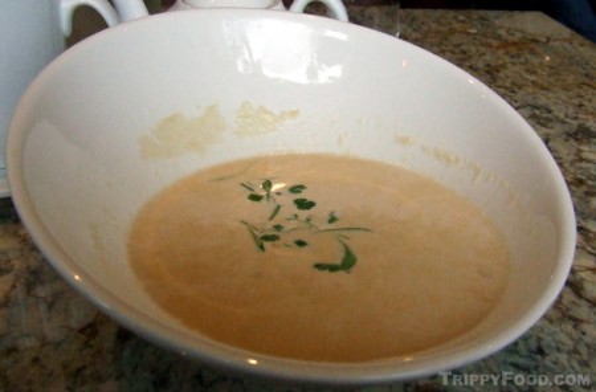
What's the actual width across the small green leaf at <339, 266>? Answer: 15 mm
